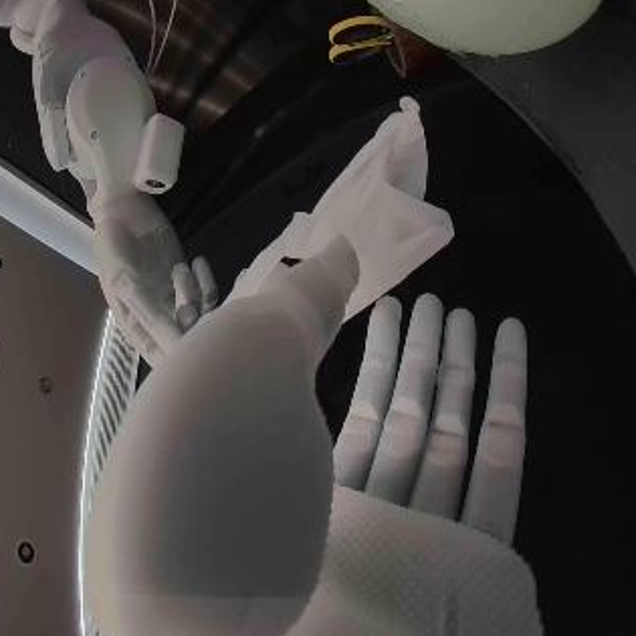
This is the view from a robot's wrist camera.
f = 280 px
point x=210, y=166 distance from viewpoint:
99 cm
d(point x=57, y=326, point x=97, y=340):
20 cm
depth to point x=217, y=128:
90 cm
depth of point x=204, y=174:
100 cm
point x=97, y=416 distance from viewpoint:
92 cm
